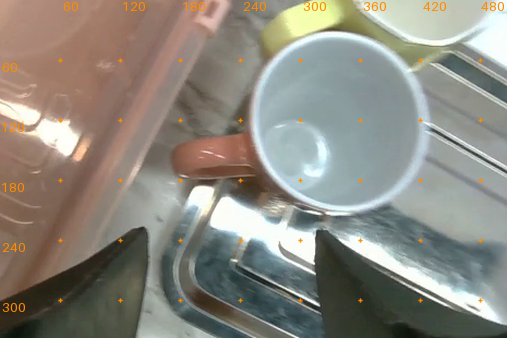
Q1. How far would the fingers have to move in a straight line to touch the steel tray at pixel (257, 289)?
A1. approximately 14.0 centimetres

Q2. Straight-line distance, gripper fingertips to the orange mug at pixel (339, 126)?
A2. approximately 14.0 centimetres

